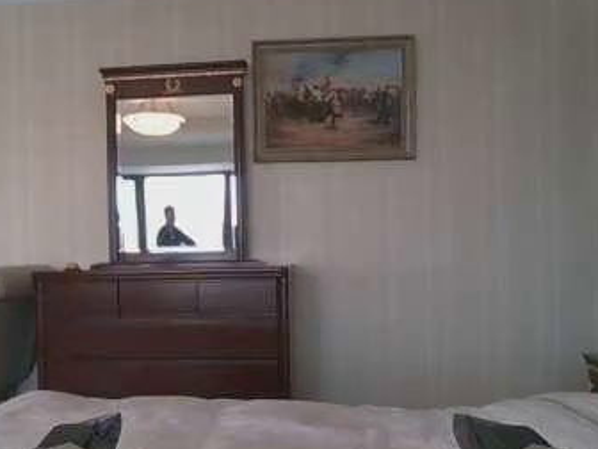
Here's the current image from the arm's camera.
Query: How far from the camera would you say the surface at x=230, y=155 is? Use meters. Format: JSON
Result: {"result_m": 3.5}
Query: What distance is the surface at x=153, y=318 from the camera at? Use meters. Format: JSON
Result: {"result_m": 3.1}
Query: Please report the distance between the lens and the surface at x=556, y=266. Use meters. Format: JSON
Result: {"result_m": 3.5}
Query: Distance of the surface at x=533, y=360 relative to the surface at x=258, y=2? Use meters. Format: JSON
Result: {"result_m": 2.2}
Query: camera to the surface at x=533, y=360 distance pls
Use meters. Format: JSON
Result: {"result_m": 3.5}
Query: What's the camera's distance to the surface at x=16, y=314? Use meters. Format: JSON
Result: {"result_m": 3.2}
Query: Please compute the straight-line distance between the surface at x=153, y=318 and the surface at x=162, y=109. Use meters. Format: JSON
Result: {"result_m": 1.1}
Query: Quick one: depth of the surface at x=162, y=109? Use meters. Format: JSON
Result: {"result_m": 3.5}
